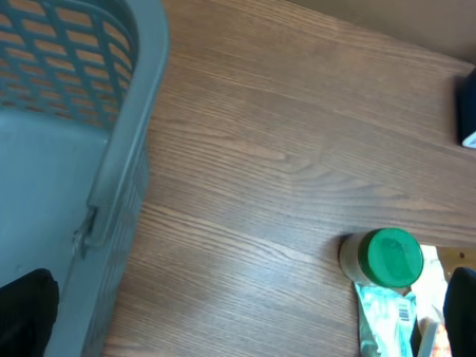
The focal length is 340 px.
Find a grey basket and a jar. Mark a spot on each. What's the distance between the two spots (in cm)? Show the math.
Grey basket: pixel (35, 51), depth ≈ 28.8 cm
Jar: pixel (380, 252), depth ≈ 37.6 cm
Offset across the image ≈ 38.0 cm
Depth offset = 37.6 - 28.8 = 8.8 cm
Distance = sqrt(offset across the image^2 + depth offset^2) = sqrt(38.0^2 + 8.8^2) = 39.0 cm
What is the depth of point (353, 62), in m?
0.537
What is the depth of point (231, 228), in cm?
45.0
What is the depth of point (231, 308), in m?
0.424
